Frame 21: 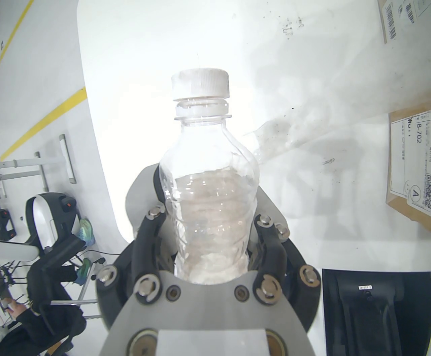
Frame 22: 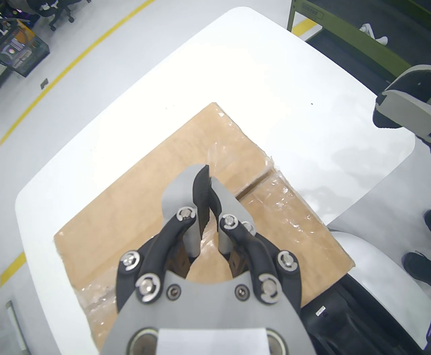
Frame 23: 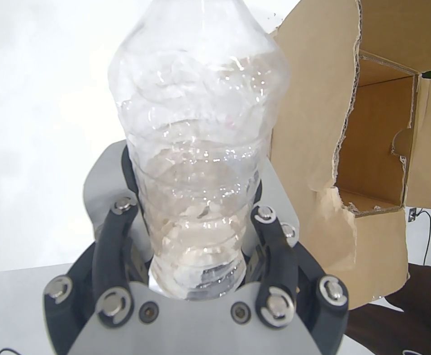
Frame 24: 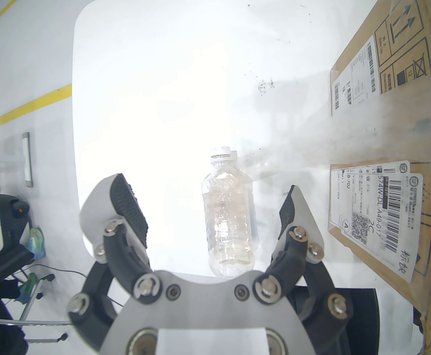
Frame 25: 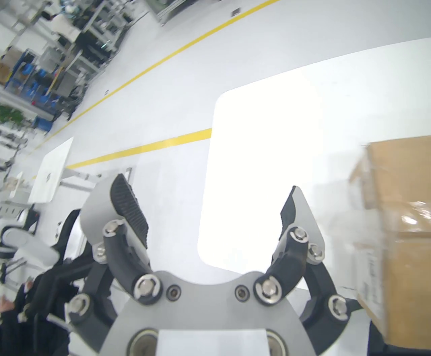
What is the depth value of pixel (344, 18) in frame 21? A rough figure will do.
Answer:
15 cm
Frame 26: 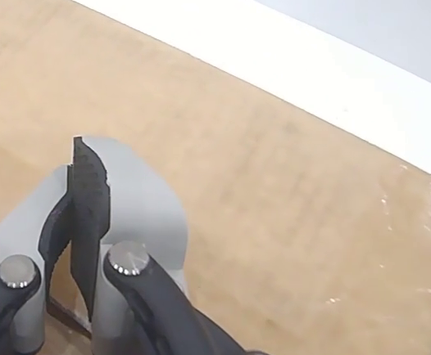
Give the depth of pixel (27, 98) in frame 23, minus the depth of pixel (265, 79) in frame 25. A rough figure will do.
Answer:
-25 cm
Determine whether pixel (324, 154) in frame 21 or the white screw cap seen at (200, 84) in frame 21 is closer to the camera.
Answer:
the white screw cap seen at (200, 84) in frame 21
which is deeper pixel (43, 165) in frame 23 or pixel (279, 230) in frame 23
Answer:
pixel (43, 165) in frame 23
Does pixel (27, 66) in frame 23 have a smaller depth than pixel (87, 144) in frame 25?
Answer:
yes
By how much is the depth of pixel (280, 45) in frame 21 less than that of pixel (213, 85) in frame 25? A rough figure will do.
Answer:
137 cm
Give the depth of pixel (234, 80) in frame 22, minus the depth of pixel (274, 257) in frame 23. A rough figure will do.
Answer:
33 cm
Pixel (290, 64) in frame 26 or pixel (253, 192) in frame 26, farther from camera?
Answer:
pixel (290, 64) in frame 26
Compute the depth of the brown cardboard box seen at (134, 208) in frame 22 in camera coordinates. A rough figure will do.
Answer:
20 cm
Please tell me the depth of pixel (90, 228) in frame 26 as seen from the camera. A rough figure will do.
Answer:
10 cm
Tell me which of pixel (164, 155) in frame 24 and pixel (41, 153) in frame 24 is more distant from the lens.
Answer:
pixel (41, 153) in frame 24
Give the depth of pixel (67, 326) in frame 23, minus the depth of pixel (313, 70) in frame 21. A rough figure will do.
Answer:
-12 cm
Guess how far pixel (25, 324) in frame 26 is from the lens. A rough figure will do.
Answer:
8 cm
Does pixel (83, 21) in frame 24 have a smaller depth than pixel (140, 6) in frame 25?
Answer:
yes
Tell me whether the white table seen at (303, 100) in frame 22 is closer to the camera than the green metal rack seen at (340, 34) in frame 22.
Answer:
yes
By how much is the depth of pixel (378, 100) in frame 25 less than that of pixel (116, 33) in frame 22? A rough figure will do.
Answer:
121 cm
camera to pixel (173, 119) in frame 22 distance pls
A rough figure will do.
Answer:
42 cm
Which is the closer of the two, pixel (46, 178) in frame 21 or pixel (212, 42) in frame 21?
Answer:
pixel (212, 42) in frame 21
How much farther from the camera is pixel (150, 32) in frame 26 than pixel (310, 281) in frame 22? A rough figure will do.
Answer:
26 cm
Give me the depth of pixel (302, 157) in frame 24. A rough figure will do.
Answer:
23 cm
